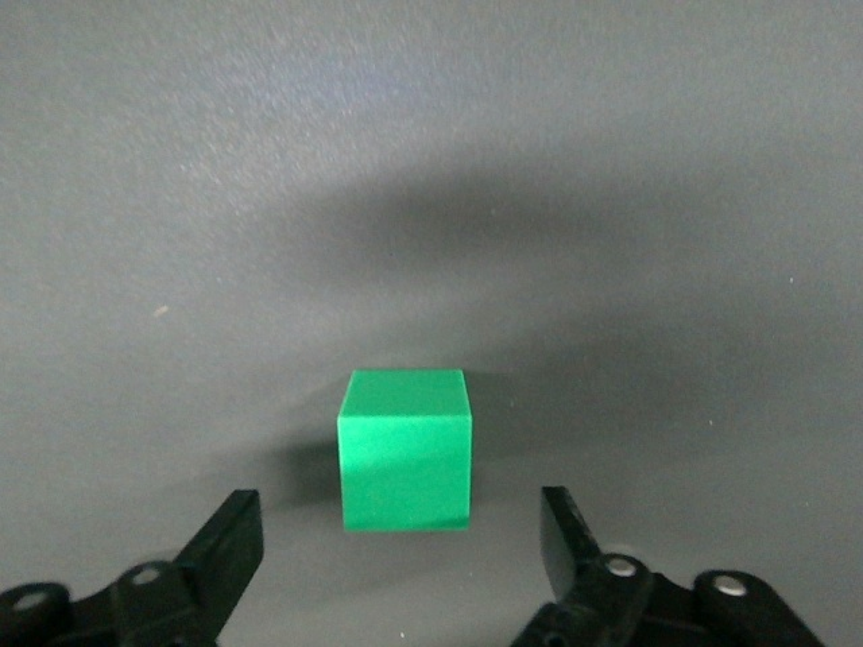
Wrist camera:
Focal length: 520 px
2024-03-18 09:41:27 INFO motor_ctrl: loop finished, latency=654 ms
How far sideways, vertically and forward or back is the green cube at <406, 450> from the tool tip, in centimetres? -> 0.3 centimetres right / 3.3 centimetres up / 2.6 centimetres back
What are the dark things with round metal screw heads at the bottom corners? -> They are the black fingers of a robot gripper.
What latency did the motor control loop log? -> The logged latency was 654 ms.
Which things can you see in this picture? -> I can see a green cube, two black gripper fingers and a plain grey surface with some shadows on it.
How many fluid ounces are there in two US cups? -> There are 16 US fluid ounces in two US cups.
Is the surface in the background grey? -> Yes, the background surface is grey.
